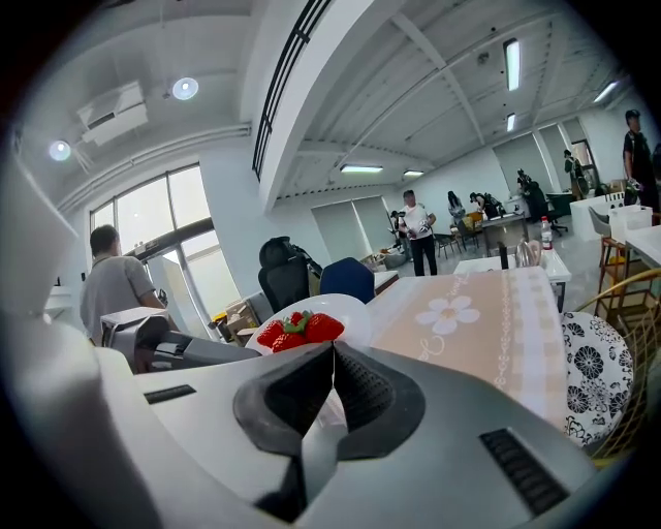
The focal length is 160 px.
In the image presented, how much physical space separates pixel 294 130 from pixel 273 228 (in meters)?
2.339

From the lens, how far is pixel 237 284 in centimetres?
301.0

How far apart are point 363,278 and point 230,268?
2996 mm

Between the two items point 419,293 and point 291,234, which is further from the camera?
point 291,234

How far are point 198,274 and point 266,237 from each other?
5.785 ft

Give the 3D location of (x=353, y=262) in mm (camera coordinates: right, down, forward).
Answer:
(159, -17, 1211)

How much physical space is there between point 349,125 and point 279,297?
255.4 cm

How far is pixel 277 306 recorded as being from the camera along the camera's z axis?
2.960 ft

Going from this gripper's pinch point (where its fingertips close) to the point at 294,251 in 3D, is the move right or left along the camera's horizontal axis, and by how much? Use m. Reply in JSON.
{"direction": "left", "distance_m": 0.260}

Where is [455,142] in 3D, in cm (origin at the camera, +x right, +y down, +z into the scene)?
(319.3, -321.4, 278.5)

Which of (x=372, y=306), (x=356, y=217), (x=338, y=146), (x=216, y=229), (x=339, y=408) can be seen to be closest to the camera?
(x=339, y=408)

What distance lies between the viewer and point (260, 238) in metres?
3.277

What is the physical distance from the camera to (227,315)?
8.422 ft

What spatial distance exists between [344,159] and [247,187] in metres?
2.274

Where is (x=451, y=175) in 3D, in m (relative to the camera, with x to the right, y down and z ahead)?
(3.453, -2.632, 3.526)

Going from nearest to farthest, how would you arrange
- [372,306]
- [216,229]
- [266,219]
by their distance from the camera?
[372,306]
[216,229]
[266,219]

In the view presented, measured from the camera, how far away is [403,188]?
515.5 centimetres

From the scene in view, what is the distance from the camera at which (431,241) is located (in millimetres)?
2236

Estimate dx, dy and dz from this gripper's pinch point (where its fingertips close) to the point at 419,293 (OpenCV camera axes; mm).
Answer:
(337, 57, 440)

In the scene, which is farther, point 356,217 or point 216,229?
point 356,217

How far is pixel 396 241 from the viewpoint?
17.048ft

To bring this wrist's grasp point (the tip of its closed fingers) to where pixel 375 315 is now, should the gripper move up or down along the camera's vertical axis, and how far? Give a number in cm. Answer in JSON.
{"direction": "down", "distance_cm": 13.1}

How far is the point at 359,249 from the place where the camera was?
15.432 feet

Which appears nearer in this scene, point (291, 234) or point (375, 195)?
point (291, 234)

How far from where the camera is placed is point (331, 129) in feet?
6.160

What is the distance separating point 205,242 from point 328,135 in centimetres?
329.5

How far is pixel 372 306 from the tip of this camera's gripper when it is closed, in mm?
557
